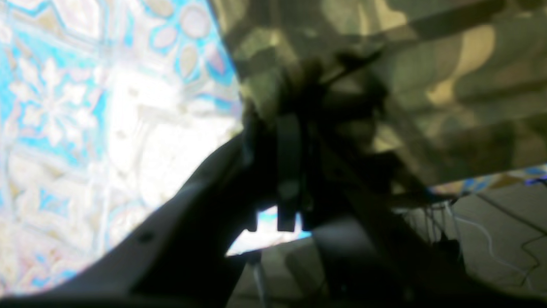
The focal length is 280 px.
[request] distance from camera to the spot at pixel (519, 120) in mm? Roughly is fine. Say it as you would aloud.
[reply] One hundred thirty-eight millimetres.
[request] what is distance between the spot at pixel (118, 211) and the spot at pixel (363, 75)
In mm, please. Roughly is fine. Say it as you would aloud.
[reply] Two hundred thirteen millimetres.
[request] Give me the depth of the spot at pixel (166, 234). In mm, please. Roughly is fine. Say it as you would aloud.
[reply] Sixty-five millimetres.
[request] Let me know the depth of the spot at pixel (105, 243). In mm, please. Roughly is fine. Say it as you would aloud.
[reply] Two hundred fifty millimetres.
